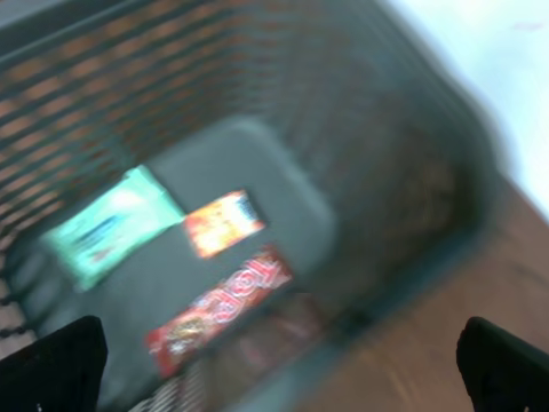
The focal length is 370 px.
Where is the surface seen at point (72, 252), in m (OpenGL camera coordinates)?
(-0.221, -0.051, -0.409)

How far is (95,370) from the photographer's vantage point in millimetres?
96

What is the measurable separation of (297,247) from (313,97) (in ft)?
0.63

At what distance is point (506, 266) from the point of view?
0.52 metres

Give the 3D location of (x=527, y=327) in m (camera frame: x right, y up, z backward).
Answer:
(0.345, -0.166, -0.496)

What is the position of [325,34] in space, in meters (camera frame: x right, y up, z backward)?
(0.038, 0.128, -0.277)

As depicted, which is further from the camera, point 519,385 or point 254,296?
point 254,296

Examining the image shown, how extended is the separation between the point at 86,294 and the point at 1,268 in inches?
3.56

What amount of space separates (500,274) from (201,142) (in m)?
0.45

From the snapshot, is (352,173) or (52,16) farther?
(352,173)

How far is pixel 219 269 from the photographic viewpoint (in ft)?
1.45

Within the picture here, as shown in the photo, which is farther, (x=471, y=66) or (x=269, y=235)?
(x=471, y=66)

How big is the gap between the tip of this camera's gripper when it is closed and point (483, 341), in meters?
0.05

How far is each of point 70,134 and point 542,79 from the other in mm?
514

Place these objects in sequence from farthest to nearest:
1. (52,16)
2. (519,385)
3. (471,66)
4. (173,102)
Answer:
(471,66)
(173,102)
(52,16)
(519,385)

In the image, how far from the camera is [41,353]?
75mm

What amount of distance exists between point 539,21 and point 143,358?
0.57 meters

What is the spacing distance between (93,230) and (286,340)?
25.2 centimetres

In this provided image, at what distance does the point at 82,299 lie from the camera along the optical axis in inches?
16.43

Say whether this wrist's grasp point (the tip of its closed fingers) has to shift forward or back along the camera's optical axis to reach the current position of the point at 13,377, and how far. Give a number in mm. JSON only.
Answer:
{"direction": "back", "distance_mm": 28}

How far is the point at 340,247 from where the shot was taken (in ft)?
1.50

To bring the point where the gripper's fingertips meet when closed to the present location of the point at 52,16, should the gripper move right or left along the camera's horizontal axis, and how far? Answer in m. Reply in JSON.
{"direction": "left", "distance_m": 0.144}

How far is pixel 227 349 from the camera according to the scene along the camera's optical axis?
414mm

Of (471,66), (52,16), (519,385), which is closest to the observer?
(519,385)

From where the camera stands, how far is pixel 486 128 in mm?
243

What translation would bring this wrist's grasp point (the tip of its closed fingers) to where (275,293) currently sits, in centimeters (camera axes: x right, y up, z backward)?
(0.0, -6.8, -33.8)

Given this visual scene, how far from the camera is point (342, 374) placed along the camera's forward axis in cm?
45.5
